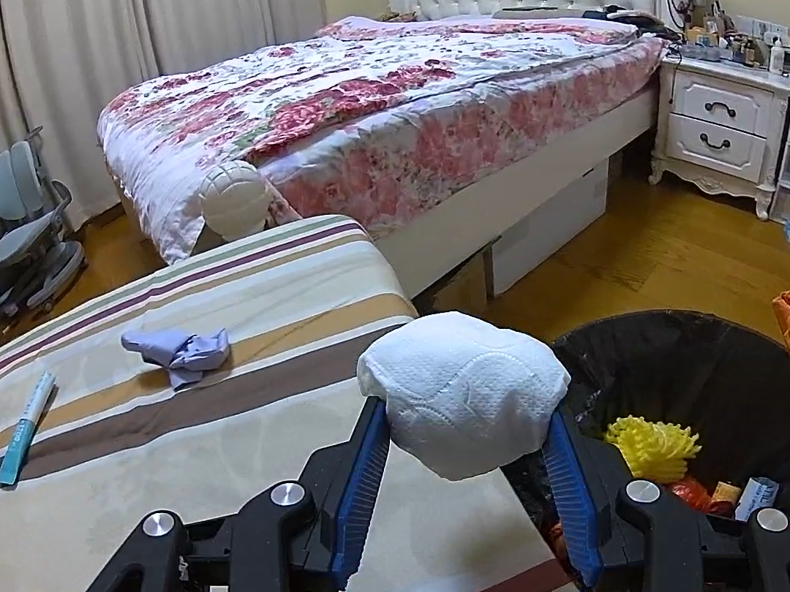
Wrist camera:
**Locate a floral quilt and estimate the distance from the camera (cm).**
[384, 97], 71.3 cm

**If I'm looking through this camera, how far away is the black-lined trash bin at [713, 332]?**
The estimated depth of the black-lined trash bin at [713, 332] from the camera is 32.8 cm.

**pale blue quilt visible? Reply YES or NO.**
NO.

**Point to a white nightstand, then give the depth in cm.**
[720, 126], 140.7 cm

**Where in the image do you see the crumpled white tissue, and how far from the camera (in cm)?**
[464, 391], 10.8 cm

